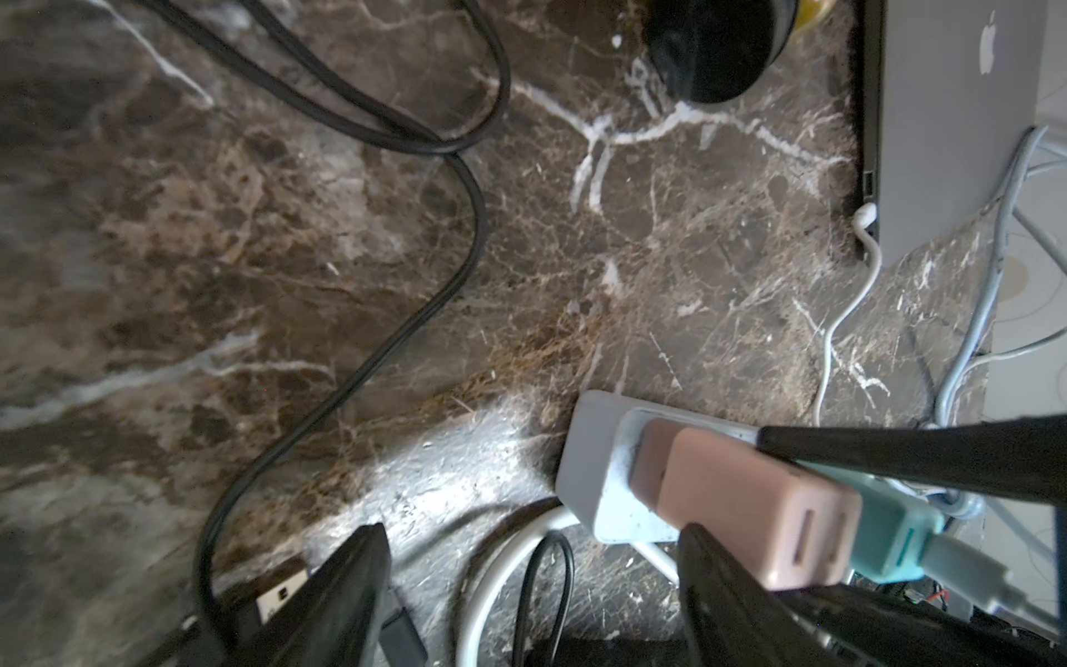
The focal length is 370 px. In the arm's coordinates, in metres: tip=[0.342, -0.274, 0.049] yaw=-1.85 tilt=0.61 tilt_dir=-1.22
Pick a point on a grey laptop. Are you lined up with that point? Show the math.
Grey laptop: pixel (950, 54)
Spot straight below the gripper: (476, 480)
Gap right in the picture ≈ 0.313 m
Gap up in the picture ≈ 0.195 m
Picture right, in the arm's axes = (cos(yaw), sin(yaw)) = (cos(-1.85), sin(-1.85)) = (-0.276, -0.961)
Picture up, in the arm's axes = (-sin(yaw), cos(yaw)) = (0.961, -0.276)
Move = gap right · picture right + gap up · picture up = 0.313 · (-0.276, -0.961) + 0.195 · (0.961, -0.276) = (0.101, -0.355) m
Target = tip + move = (0.342, -0.274) + (0.101, -0.355) = (0.443, -0.629) m
Length of the move = √(0.101² + (-0.355)²) = 0.369 m
Lined up (within 0.02 m)? 0.369 ≥ 0.02, so no
